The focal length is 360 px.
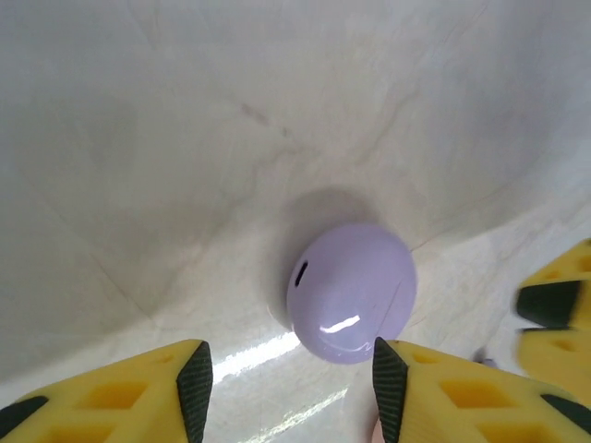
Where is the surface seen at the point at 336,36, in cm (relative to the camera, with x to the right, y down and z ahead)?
(1.5, -6.0, 11.6)

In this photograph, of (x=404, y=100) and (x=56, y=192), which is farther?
(x=404, y=100)

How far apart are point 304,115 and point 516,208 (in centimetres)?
13.8

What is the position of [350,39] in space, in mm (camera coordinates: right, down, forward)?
(20, -60, 118)

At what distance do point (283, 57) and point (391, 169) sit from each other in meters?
0.059

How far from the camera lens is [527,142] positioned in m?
0.182

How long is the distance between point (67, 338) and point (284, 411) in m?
0.081

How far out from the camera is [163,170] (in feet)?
0.320

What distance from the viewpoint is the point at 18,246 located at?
8.5cm

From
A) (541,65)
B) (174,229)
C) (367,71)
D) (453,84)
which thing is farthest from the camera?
(541,65)

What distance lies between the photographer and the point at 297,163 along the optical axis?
0.118 m

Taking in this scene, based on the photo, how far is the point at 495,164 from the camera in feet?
0.564

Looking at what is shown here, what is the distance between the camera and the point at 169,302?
106 mm

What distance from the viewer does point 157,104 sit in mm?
94

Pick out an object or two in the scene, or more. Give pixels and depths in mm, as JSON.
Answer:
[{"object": "desk", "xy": [138, 139], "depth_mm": 93}, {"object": "purple case", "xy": [352, 292], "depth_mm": 117}]

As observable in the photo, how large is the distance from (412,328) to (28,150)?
0.156 metres

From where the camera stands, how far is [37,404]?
0.061 m

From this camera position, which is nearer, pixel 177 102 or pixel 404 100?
pixel 177 102
